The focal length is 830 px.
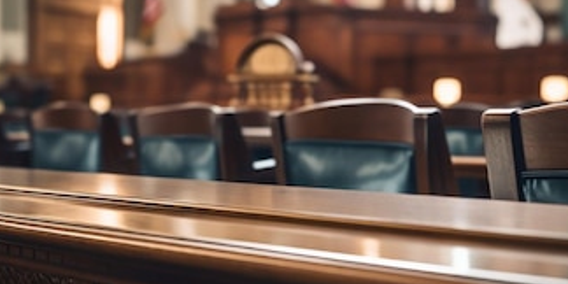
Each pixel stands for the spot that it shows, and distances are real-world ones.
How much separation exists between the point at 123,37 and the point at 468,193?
35.2 feet

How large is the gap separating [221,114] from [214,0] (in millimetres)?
11638

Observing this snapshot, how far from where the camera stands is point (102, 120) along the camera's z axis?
2.91 m

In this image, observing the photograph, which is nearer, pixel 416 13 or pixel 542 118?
pixel 542 118

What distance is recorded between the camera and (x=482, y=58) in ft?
26.6

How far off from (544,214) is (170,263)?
0.38m

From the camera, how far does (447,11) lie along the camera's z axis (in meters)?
8.96

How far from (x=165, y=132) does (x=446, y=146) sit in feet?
3.43

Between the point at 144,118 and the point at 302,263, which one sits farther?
the point at 144,118

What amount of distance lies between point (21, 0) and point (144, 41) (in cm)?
214

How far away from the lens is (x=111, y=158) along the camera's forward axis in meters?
2.89

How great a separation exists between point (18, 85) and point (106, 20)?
2562 millimetres

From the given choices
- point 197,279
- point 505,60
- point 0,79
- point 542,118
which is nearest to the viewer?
point 197,279

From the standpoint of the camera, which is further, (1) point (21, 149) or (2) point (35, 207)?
(1) point (21, 149)

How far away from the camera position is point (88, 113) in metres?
3.02

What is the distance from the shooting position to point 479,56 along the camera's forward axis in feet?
26.7

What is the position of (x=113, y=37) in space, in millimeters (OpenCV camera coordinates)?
(-2595, -1586, 12602)

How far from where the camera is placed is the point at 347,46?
27.1 feet

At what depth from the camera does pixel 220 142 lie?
87.5 inches

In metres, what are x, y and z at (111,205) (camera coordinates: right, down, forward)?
(-0.22, 0.08, 1.05)

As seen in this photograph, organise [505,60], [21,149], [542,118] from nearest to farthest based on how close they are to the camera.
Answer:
[542,118] → [21,149] → [505,60]

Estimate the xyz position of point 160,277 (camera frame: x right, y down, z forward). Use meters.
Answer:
(-0.12, 0.13, 0.84)

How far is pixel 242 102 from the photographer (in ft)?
17.9
